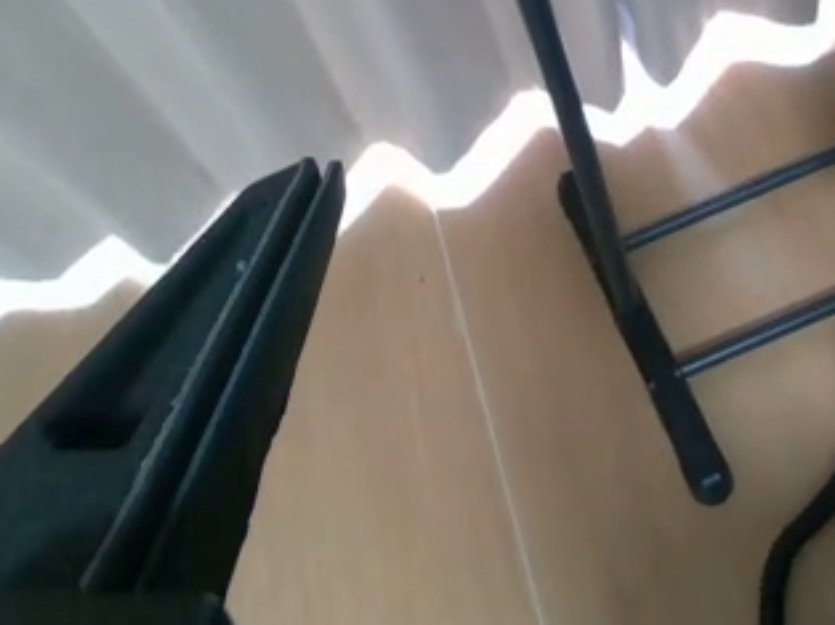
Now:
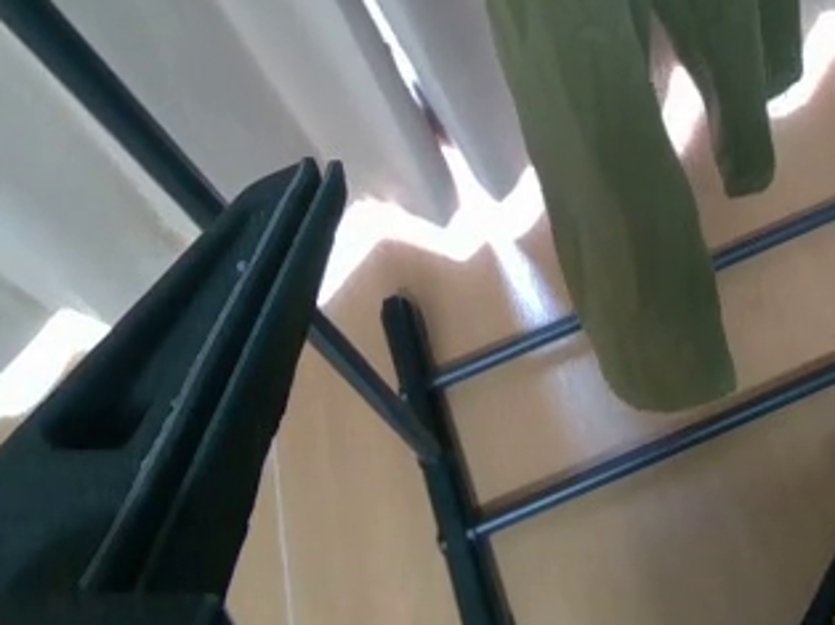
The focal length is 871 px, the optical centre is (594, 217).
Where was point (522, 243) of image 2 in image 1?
[684, 127]
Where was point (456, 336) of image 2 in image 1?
[631, 207]
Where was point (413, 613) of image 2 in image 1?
[618, 452]
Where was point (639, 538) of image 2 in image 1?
[834, 380]
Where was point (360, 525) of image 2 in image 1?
[556, 375]
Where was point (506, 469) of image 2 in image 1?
[696, 322]
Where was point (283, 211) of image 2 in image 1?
on the gripper
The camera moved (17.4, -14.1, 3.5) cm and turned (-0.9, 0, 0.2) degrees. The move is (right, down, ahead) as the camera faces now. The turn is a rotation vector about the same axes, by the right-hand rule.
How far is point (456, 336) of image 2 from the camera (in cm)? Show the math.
Same point in image 1: (631, 207)
Lens distortion: small
Without the rotation = (631, 207) rotated by (0.9, 0, -0.2) degrees = (631, 193)
Disparity in x = 631 - 456 = 175 px
Pixels from centre = 631 - 594 = 37 px
Depth = (focal length * move right - pixels from centre * move ahead) / disparity = (871 * 17.4 - 37 * 3.5) / 175 = (15155.4 - 129.5) / 175 = 15025.9 / 175 = 85.9 cm
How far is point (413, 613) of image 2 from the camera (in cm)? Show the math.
Same point in image 1: (618, 452)
Lens distortion: small
Without the rotation = (618, 452) rotated by (0.9, 0, -0.2) degrees = (619, 437)
Disparity in x = 619 - 413 = 206 px
Pixels from centre = 619 - 594 = 25 px
Depth = (focal length * move right - pixels from centre * move ahead) / disparity = (871 * 17.4 - 25 * 3.5) / 206 = (15155.4 - 87.5) / 206 = 15067.9 / 206 = 73.1 cm
